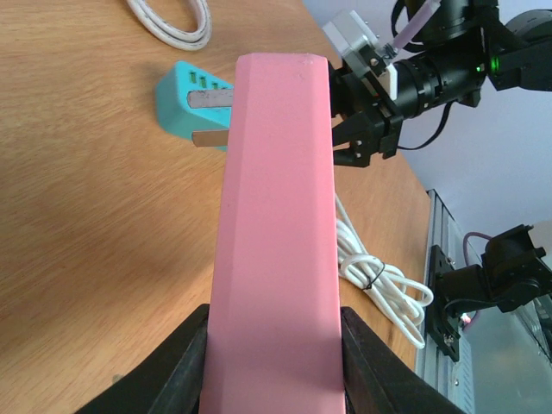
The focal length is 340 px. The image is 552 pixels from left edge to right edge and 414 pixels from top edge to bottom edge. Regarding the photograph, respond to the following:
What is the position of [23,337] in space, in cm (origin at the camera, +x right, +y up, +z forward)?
(-11.1, -5.9, 14.8)

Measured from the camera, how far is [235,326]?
0.074m

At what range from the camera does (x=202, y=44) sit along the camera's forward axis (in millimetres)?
332

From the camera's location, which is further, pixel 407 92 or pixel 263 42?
pixel 263 42

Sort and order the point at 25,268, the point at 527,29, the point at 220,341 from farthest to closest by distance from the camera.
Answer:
the point at 527,29 → the point at 25,268 → the point at 220,341

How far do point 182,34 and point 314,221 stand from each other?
0.947ft

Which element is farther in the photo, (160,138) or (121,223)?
(160,138)

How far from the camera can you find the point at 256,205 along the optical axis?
3.41 inches

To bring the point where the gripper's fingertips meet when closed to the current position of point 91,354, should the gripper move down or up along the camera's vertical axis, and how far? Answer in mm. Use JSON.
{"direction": "down", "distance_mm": 40}

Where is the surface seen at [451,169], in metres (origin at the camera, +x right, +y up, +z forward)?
(0.382, 0.075, 0.718)

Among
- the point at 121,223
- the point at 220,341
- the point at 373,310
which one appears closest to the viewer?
the point at 220,341

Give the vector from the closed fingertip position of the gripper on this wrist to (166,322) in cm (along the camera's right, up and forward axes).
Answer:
(-6.4, -3.5, 10.2)

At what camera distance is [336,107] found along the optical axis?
36.6 cm

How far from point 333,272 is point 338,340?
0.60 inches

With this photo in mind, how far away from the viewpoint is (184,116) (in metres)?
0.246

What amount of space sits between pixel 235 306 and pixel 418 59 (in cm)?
32.7

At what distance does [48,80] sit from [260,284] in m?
0.212

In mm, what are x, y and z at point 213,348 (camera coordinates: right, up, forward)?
(-13, -31, 73)

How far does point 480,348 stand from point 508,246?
205 millimetres

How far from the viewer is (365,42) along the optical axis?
0.846ft

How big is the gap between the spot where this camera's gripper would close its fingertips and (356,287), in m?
0.287

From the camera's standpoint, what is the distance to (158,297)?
20.1 centimetres

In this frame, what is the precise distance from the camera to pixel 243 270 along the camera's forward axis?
80 mm

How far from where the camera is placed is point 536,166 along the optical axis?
65.6cm

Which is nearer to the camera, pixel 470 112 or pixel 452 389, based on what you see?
pixel 452 389

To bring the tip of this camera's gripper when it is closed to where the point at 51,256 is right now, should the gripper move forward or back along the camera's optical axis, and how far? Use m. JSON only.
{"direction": "forward", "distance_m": 0.074}

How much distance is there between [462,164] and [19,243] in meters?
0.759
